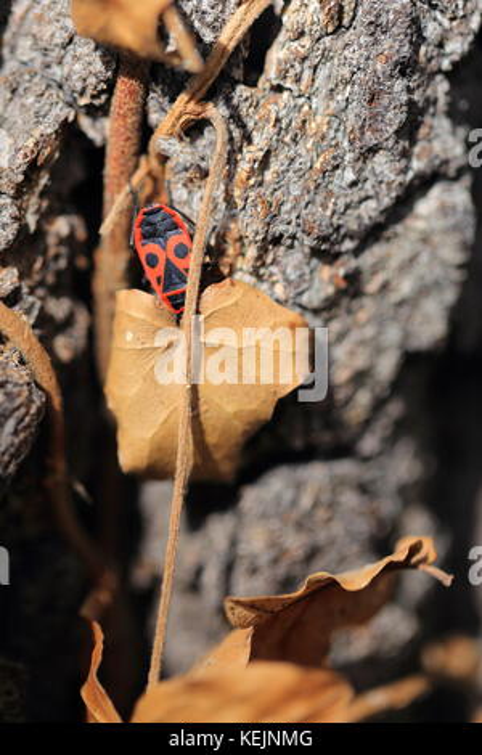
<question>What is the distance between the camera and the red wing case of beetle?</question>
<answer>Approx. 10.4 centimeters</answer>
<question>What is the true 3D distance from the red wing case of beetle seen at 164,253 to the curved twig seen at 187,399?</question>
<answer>Approx. 1.3 centimeters</answer>
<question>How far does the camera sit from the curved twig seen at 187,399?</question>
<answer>Approx. 10.3 centimeters</answer>
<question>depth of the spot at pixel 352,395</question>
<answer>Approx. 12.0 centimeters</answer>
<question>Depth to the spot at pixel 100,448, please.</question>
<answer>Approx. 12.4 centimeters</answer>
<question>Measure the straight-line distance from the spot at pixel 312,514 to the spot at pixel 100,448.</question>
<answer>Approx. 2.2 centimeters</answer>
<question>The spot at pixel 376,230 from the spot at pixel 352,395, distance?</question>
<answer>Approx. 1.7 centimeters</answer>
